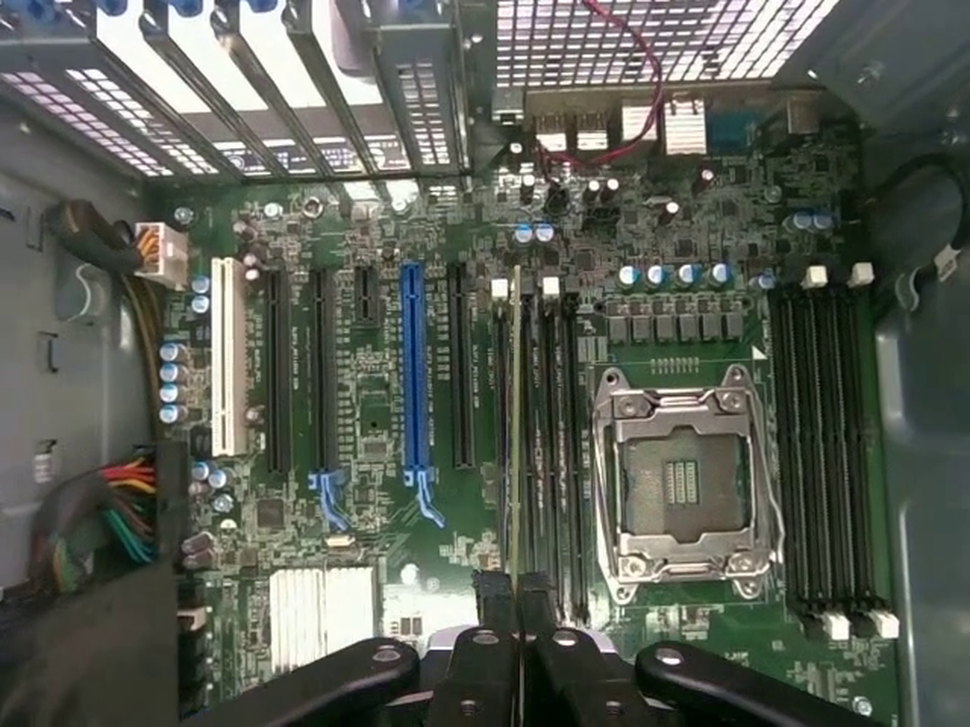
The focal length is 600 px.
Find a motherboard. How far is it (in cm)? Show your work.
Pixel: (597, 379)
Opposite edges: (192, 473), (879, 423)
Size in the image = √((879 - 192)² + (473 - 423)²) = 689 px
Actual size ≈ 30.5 cm
Distance = focal length × actual size / size in the image = 600 × 30.5 / 689 = 26.6 cm
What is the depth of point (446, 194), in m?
0.27
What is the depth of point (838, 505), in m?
0.26
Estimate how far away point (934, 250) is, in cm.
23.2
